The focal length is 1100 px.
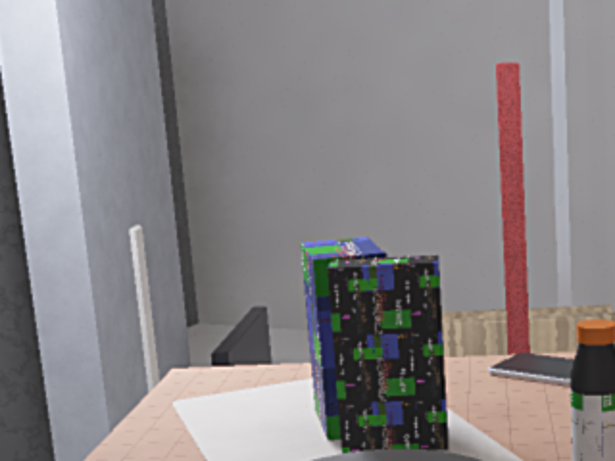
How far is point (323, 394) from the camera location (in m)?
0.994

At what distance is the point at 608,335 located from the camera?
823 mm

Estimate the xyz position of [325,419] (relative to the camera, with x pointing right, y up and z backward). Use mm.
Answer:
(17, -173, -997)

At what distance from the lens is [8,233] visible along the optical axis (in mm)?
2605

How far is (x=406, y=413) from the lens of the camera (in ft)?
3.108

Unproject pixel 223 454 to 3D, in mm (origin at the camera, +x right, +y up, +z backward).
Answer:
(-75, -202, -992)

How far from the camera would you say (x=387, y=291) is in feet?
3.059

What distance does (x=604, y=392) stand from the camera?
0.821m

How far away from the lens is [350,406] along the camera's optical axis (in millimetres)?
952

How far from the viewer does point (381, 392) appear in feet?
3.107

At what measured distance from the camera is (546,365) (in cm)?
115.1
